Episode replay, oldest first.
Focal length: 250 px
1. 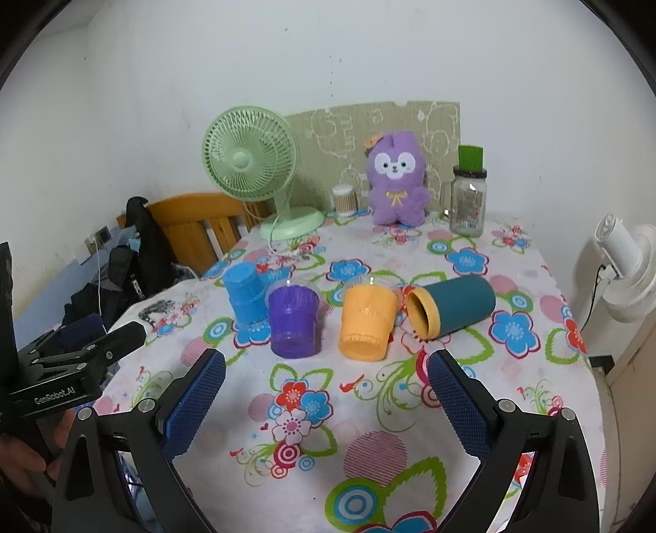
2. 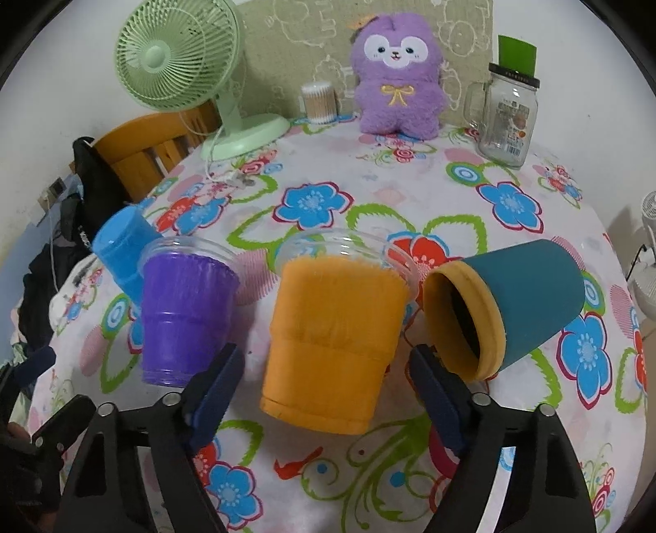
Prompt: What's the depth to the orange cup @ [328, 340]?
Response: 9.4 cm

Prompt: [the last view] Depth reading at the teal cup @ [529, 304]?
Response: 9.3 cm

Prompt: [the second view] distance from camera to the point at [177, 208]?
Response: 28.6 cm

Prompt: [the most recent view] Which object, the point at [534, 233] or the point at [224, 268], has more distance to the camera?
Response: the point at [534, 233]

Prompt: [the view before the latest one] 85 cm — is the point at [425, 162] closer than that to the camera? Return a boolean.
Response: true

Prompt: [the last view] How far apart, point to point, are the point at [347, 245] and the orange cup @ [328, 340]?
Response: 11.6 cm

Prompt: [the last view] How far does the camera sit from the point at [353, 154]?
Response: 29.3 cm

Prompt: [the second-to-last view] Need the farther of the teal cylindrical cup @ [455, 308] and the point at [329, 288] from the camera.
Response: the point at [329, 288]

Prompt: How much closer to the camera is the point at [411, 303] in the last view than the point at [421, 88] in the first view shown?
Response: 25.9 cm

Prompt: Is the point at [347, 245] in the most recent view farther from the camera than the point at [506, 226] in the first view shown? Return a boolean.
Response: false

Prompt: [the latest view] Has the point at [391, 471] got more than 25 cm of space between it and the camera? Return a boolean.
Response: false

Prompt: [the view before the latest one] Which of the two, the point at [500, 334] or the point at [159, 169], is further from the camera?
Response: the point at [159, 169]

